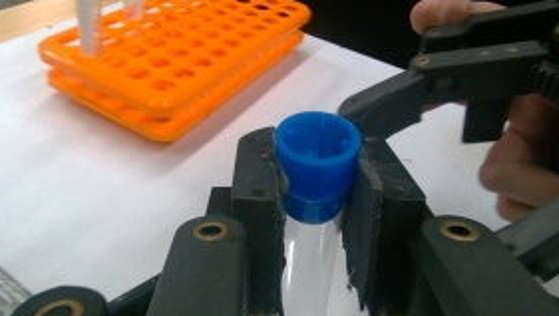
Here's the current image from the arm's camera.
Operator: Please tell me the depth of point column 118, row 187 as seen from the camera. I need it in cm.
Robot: Close to 28.3 centimetres.
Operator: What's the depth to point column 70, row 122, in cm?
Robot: It's 32.4 centimetres away.
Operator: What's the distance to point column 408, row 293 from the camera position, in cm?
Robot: 8.5 centimetres.
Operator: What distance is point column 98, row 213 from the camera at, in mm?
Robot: Point column 98, row 213 sits about 263 millimetres away.
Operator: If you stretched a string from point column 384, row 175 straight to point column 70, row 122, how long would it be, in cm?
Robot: That's roughly 29.9 centimetres.
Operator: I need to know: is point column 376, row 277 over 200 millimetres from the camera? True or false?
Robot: false
